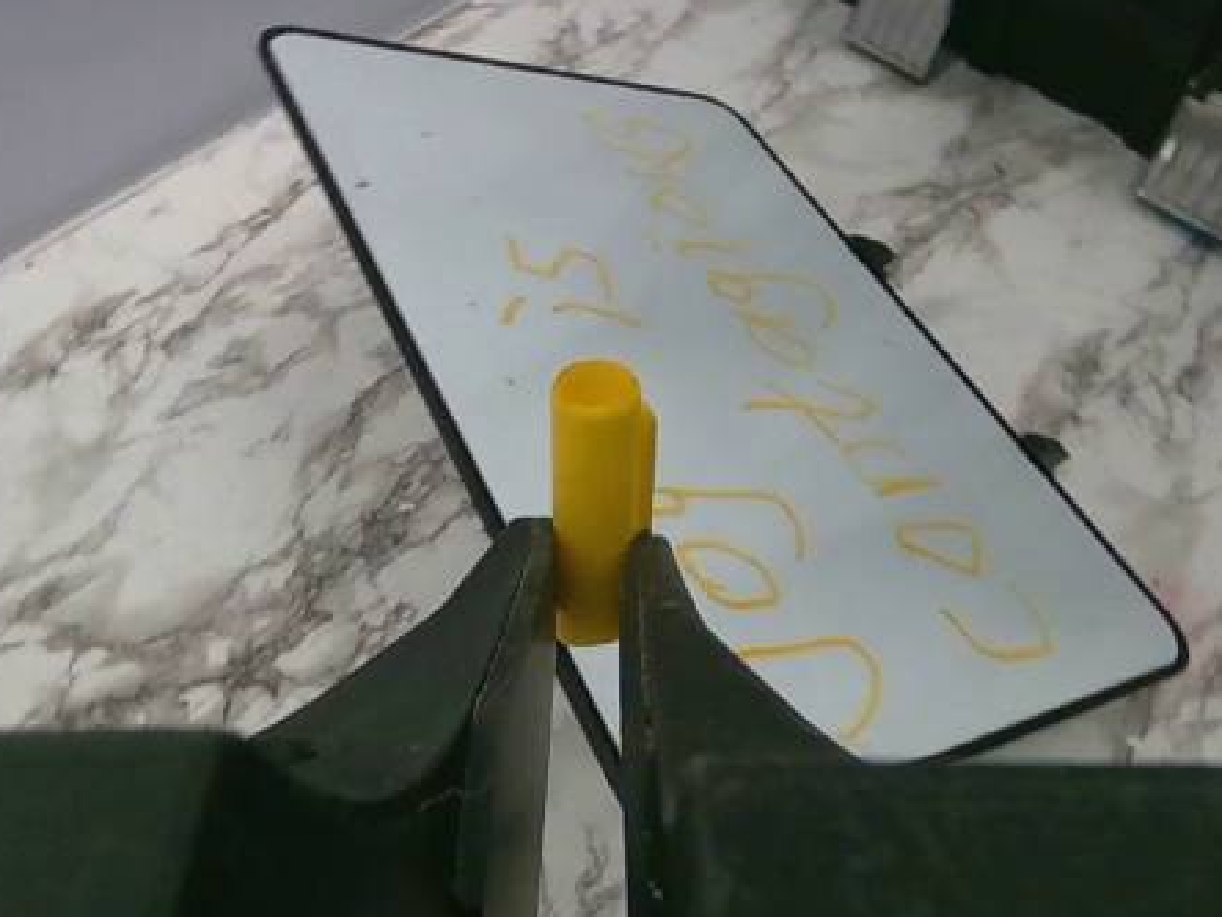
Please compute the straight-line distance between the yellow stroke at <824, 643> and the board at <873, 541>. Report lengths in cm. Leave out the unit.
6.7
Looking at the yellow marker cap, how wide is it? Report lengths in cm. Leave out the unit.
1.3
